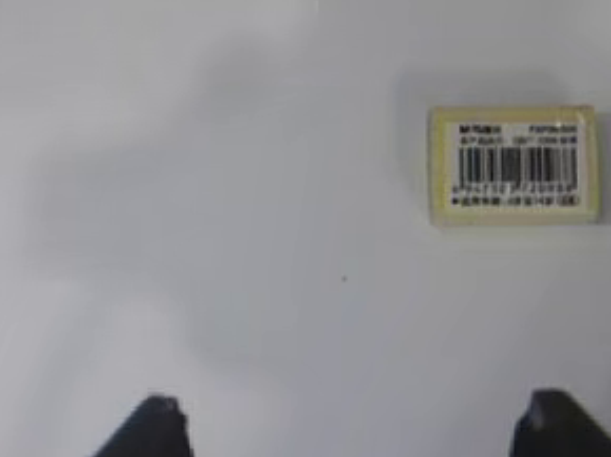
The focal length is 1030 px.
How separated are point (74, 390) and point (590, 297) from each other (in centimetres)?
10.4

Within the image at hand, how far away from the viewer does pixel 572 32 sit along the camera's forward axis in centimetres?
21.1

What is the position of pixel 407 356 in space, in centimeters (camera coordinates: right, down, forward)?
(2.0, 2.6, 20.5)

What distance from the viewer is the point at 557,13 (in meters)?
0.212

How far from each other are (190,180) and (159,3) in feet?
0.127

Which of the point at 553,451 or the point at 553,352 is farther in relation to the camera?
the point at 553,352

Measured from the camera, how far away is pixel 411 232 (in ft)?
0.683

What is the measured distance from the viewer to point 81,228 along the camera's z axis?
0.701 ft

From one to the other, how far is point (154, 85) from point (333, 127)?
0.126ft

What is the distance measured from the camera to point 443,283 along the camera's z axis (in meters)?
0.206

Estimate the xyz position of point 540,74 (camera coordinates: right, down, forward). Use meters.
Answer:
(0.048, -0.032, 0.210)

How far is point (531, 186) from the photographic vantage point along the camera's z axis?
19.7 cm

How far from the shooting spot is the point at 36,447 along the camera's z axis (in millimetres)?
208

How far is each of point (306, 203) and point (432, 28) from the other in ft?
0.148

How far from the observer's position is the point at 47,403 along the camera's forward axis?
20.9 centimetres

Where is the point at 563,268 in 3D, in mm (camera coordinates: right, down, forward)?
(52, 8, 205)

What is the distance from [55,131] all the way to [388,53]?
0.233 ft

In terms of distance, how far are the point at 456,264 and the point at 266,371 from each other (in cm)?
4.4

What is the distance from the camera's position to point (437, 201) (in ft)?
0.657
